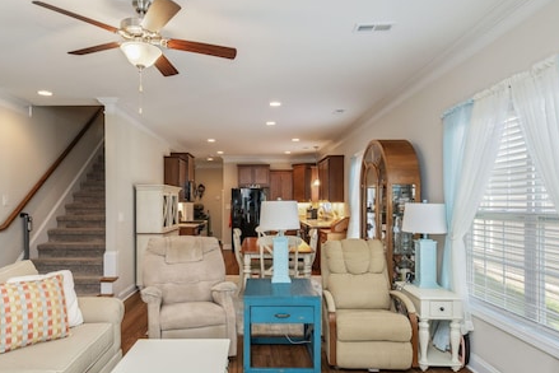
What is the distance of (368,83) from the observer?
4.27m

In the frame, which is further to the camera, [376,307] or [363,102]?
[363,102]

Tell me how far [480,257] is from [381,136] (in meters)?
2.58

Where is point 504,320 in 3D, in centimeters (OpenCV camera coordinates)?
(162, 98, 276)

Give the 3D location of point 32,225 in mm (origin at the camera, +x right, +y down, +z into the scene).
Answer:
(-3653, 585, 5112)

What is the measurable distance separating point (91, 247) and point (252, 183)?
17.6ft

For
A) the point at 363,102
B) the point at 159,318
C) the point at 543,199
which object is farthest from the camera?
the point at 363,102

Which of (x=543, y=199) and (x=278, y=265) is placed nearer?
(x=543, y=199)

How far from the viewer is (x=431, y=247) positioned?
3.38 m

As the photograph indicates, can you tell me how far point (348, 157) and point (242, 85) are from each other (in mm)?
3672

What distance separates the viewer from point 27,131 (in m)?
5.01

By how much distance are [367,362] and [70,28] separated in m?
3.48

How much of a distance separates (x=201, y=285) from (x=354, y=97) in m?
3.02

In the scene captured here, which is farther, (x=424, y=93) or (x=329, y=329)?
(x=424, y=93)

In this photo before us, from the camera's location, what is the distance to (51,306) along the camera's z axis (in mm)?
2280

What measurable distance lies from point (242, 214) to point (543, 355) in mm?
7787

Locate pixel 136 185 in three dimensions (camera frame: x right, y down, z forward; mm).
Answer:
(-2265, -14, 5644)

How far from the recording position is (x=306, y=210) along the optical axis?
9.17m

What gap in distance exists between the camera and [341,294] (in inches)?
132

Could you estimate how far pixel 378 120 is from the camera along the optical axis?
551cm

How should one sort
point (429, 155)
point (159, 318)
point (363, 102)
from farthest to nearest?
1. point (363, 102)
2. point (429, 155)
3. point (159, 318)

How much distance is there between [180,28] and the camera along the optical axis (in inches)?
110

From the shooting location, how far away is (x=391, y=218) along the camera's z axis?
4.01m
